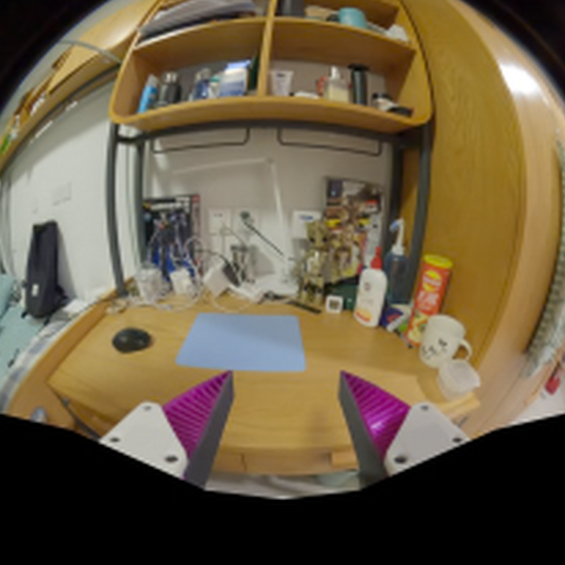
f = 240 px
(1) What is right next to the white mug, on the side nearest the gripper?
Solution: A small clear or whitish cup
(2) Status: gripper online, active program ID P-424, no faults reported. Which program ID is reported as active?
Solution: The active program ID is P-424.
(3) Calculate the distance from the shelf located at (264, 108) to the orange can located at (431, 283). Answer in cm. Answer in a sentence.
Solution: A straight line from the shelf located at (264, 108) to the orange can located at (431, 283) would be 55.6 cm long.
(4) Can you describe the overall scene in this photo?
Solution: A wooden desk with shelving above it is seen through a wide-angle lens, with two gripper fingers with purple inner faces in the foreground. The desk holds a blue mat, a computer mouse, bottles, a mug and a cluster of white cables. A bed edge and a dark bag are visible on the left.
(5) What distance is the shelf located at (264, 108) from the camera at (cm)? Answer in a sentence.
Solution: The photo places the shelf located at (264, 108) at a depth of 46.0 cm.
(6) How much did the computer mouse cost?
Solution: The photo doesn't show what the mouse cost, so I can't tell.
